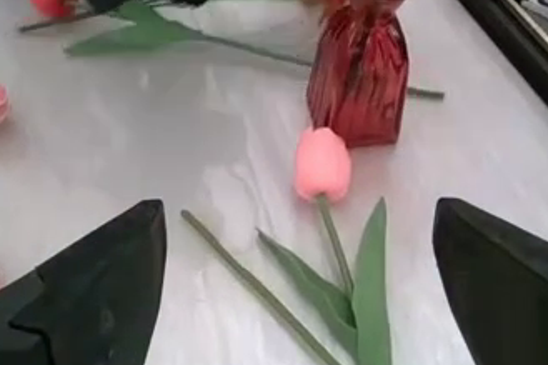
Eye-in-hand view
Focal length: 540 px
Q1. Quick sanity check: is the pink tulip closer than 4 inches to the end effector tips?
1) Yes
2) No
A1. 2

